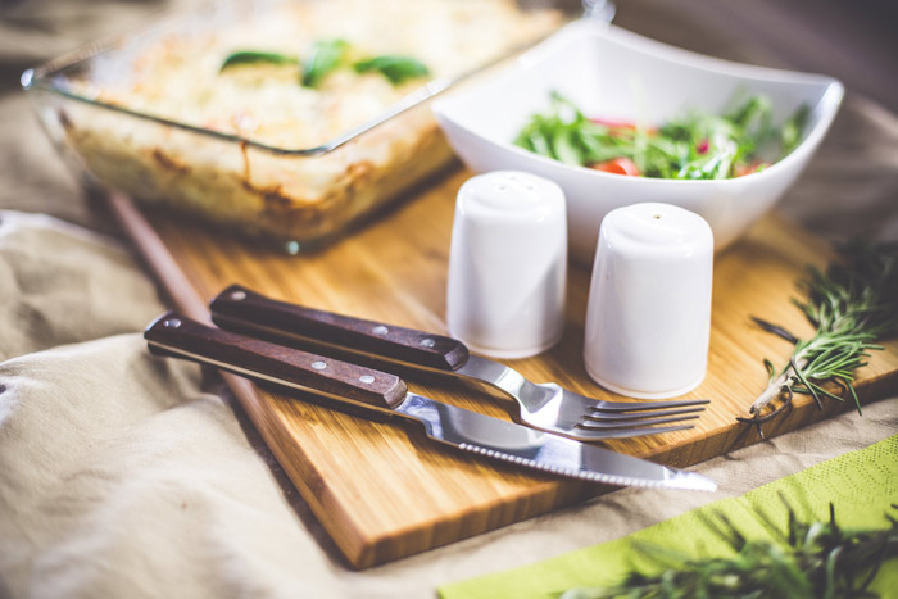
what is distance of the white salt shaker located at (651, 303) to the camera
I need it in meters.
It's roughly 0.445 m from the lens.

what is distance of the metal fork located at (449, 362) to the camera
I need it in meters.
It's roughly 0.458 m from the lens.

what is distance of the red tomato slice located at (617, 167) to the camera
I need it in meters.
It's roughly 0.529 m from the lens.

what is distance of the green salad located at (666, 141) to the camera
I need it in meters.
It's roughly 0.553 m from the lens.

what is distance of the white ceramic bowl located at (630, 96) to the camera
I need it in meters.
It's roughly 0.630 m from the lens.

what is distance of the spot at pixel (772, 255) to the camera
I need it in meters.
It's roughly 0.561 m from the lens.

